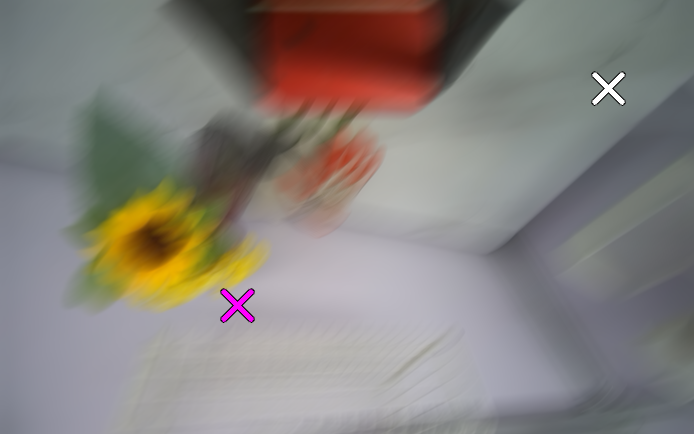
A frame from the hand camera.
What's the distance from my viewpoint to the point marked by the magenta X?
The range from the camera to the point marked by the magenta X is 373 mm.

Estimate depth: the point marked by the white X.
Measured from the camera, the point marked by the white X is 422 mm away.

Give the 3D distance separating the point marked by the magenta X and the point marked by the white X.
A string stretched from the point marked by the magenta X to the point marked by the white X would measure 706 mm.

